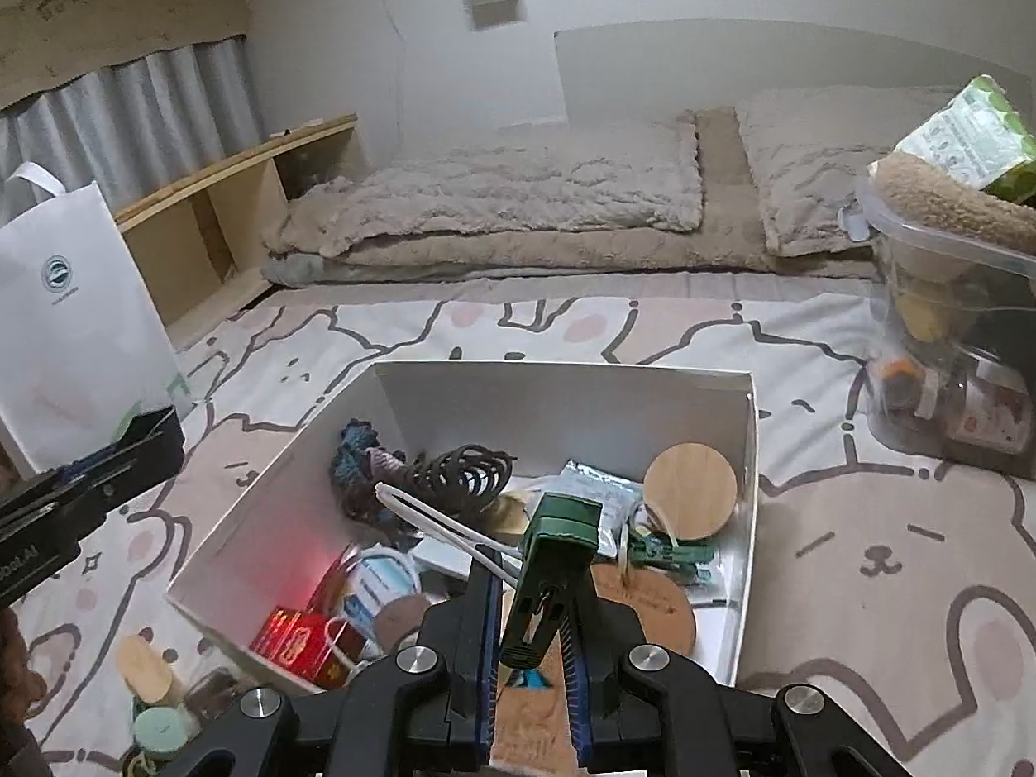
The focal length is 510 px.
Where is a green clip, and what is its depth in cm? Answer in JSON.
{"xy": [551, 564], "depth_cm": 8.5}
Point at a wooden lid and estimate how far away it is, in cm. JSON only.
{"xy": [148, 664], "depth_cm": 29.9}
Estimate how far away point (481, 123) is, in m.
1.081
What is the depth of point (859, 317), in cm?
51.5
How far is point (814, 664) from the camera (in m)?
0.255
